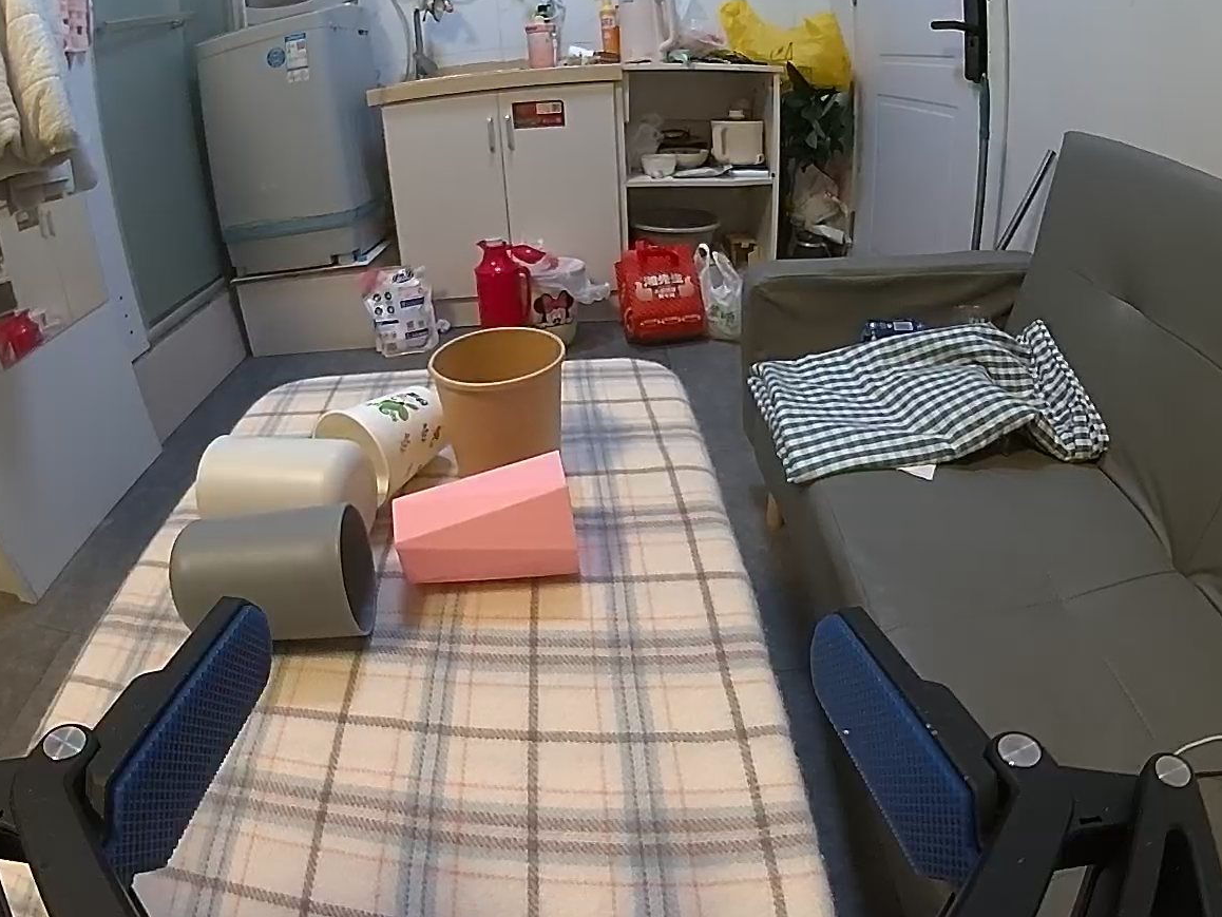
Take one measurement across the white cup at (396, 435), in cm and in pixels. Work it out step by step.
Physical size ~ 5.9 cm
Opposite edges: (364, 403), (426, 466)
Size in the image = sqrt((426 - 364)**2 + (466 - 403)**2) = 88 px
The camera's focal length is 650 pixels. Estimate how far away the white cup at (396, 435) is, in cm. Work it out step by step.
Depth = focal length * physical size / size in the image = 650 * 5.9 / 88 = 43.6 cm
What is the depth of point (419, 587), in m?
0.362
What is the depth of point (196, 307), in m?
1.760
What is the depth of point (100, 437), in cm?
128.1
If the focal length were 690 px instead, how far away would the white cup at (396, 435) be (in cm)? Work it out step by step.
Depth = focal length * physical size / size in the image = 690 * 5.9 / 88 = 46.3 cm
